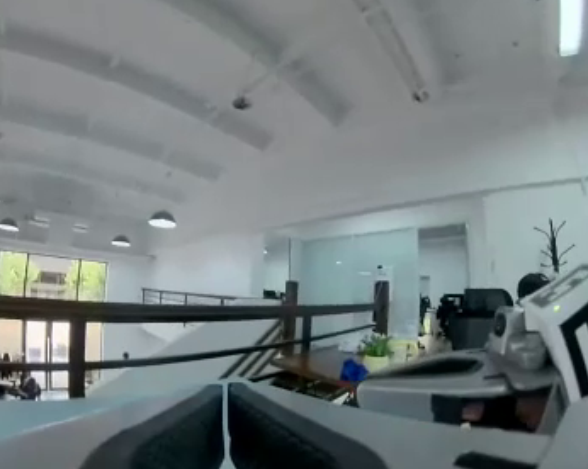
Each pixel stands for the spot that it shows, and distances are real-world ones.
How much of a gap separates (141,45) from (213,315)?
325.8 centimetres

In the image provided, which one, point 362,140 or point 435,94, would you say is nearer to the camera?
point 435,94

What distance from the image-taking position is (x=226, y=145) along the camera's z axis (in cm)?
462.3

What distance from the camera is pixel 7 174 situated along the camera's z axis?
3.251 m

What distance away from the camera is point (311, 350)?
1630 millimetres

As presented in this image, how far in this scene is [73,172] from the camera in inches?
156.72

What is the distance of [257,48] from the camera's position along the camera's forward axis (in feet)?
8.359

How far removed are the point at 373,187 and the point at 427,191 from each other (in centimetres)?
75.0

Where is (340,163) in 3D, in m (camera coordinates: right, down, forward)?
(0.746, -1.102, 4.092)

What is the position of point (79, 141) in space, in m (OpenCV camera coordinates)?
(-3.705, -1.827, 3.468)

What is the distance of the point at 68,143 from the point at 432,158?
19.261ft

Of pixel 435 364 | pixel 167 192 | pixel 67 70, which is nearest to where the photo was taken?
pixel 435 364

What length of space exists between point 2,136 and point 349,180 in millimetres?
6067

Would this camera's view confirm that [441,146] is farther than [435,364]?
Yes

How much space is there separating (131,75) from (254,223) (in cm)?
315.2

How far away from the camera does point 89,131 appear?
337.4cm

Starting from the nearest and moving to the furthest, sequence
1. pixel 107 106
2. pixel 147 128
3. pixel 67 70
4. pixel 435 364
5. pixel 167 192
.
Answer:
pixel 435 364 < pixel 67 70 < pixel 107 106 < pixel 147 128 < pixel 167 192

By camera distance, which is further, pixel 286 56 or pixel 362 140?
pixel 362 140

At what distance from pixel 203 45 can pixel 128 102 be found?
1.559 meters

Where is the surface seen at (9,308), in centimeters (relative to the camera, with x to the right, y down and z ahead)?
(-85.8, 20.8, 45.4)

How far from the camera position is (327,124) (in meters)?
4.191

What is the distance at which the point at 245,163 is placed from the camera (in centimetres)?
517.9

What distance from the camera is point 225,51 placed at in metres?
2.726
